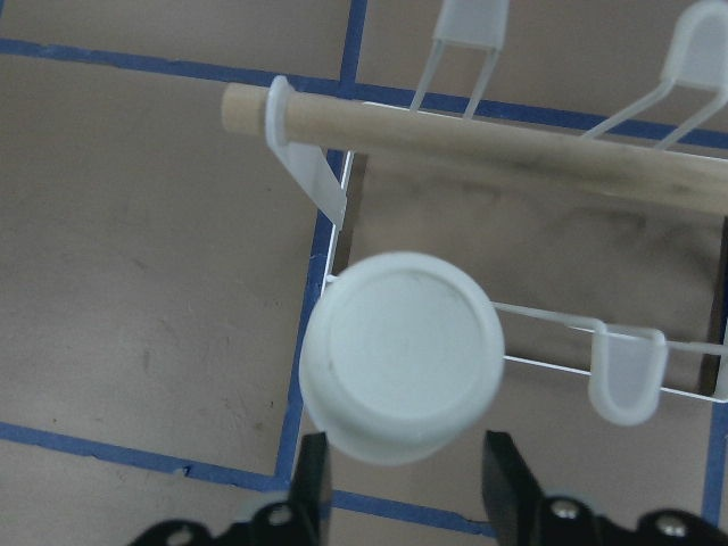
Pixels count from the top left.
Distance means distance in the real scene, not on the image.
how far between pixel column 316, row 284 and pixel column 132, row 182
13.2 cm

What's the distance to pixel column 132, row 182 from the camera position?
32.8 cm

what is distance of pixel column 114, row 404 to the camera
31.9 cm

